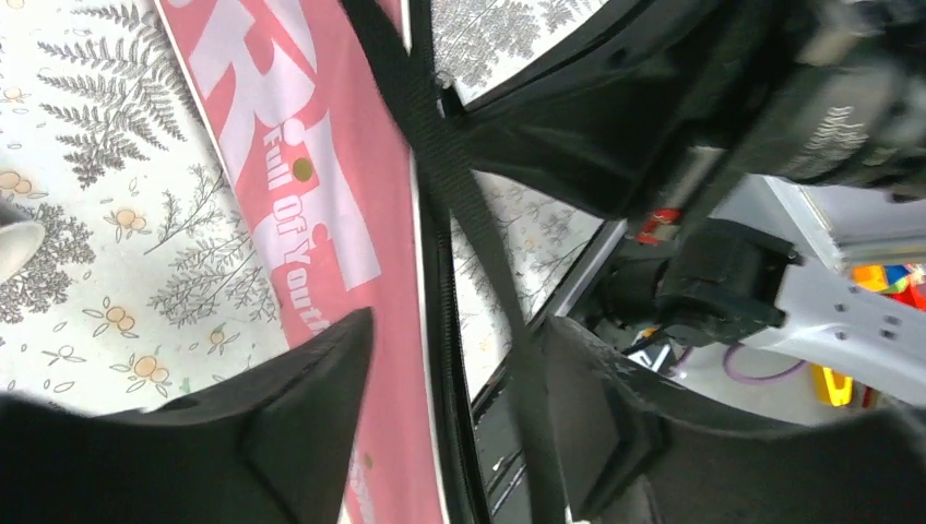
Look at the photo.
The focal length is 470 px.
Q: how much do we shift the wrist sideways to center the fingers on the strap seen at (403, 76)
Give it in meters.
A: Left 0.020 meters
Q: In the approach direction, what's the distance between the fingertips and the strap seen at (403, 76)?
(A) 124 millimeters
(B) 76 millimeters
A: (B) 76 millimeters
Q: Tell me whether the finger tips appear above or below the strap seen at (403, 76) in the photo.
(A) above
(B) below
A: (B) below
